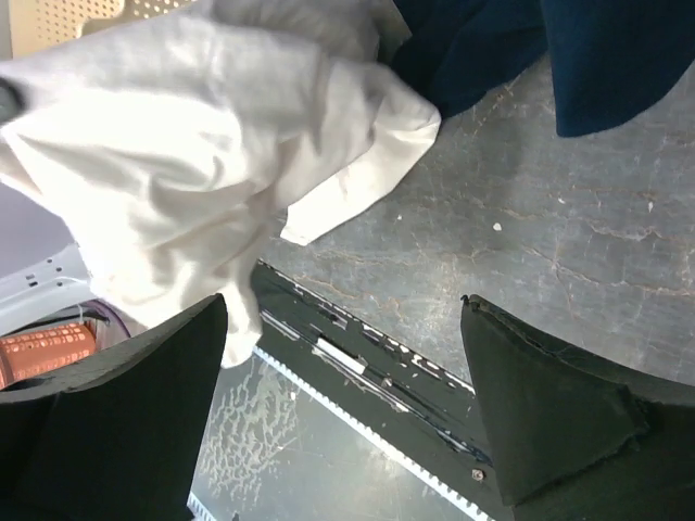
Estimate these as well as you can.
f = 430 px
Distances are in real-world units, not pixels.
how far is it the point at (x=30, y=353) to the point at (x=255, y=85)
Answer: about 0.829m
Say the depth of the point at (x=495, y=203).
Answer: about 0.370m
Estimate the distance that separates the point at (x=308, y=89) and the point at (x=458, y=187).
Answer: about 0.196m
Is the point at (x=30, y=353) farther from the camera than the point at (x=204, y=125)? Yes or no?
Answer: yes
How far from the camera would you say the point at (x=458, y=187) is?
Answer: about 0.388m
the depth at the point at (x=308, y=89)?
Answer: about 0.238m
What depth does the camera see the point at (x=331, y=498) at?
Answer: about 0.530m
